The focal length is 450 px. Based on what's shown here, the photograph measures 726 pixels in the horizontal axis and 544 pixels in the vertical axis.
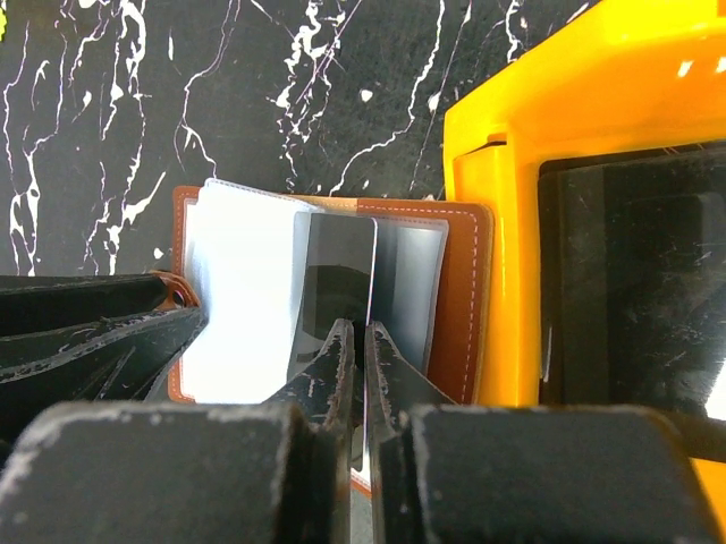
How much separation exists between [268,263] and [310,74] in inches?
3.06

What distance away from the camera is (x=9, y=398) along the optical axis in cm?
13.0

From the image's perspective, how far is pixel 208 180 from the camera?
0.642 feet

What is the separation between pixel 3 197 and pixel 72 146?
0.07m

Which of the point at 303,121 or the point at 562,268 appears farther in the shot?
the point at 303,121

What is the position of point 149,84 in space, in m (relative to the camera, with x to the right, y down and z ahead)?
(-0.104, -0.091, 0.209)

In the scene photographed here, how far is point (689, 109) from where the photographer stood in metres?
0.11

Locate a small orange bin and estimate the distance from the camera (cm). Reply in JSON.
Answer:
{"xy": [511, 170], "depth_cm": 11.1}

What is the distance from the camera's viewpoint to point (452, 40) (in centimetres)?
15.5

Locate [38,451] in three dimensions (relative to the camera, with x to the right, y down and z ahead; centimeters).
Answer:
(-2.4, 1.3, 3.3)

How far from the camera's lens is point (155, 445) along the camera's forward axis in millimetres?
33

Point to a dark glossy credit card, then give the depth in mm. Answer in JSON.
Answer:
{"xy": [335, 268], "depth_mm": 154}

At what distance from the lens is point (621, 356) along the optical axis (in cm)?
13.7

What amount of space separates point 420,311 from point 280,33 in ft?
0.43

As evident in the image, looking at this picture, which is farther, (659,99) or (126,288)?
(126,288)

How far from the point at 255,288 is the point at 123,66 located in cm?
13.3

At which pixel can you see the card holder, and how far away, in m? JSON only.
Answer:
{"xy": [459, 306], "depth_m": 0.123}

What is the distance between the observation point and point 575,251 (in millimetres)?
140

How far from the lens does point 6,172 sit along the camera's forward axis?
255 mm

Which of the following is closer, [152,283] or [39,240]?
[152,283]
